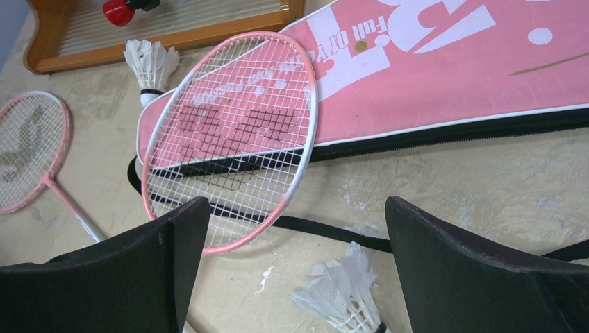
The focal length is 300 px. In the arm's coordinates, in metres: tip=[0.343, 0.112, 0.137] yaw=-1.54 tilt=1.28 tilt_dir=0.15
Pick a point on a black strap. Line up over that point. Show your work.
Black strap: at (321, 230)
Going straight down, the gripper lands at: (351, 235)
Error right in the picture ≈ -0.028 m
Error up in the picture ≈ 0.007 m
Picture right, in the arm's axes = (cos(yaw), sin(yaw)) = (cos(-1.54), sin(-1.54)) = (0.031, -1.000)
Picture up, in the arm's axes = (-sin(yaw), cos(yaw)) = (1.000, 0.031)
Move = error right × picture right + error up × picture up = -0.028 × (0.031, -1.000) + 0.007 × (1.000, 0.031) = (0.006, 0.028) m
Target = tip + move = (0.343, 0.112) + (0.006, 0.028) = (0.349, 0.140) m
Distance to move = √(0.006² + 0.028²) = 0.029 m
Lined up already (within 0.02 m)? 0.029 ≥ 0.02, so no
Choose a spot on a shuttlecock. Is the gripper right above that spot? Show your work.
Shuttlecock: at (152, 62)
Going straight down, the gripper lands at: (351, 235)
Error right in the picture ≈ -0.227 m
Error up in the picture ≈ 0.220 m
Picture right, in the arm's axes = (cos(yaw), sin(yaw)) = (cos(-1.54), sin(-1.54)) = (0.031, -1.000)
Picture up, in the arm's axes = (-sin(yaw), cos(yaw)) = (1.000, 0.031)
Move = error right × picture right + error up × picture up = -0.227 × (0.031, -1.000) + 0.220 × (1.000, 0.031) = (0.213, 0.234) m
Target = tip + move = (0.343, 0.112) + (0.213, 0.234) = (0.556, 0.346) m
Distance to move = √(0.213² + 0.234²) = 0.316 m
Lined up (within 0.02 m)? 0.316 ≥ 0.02, so no
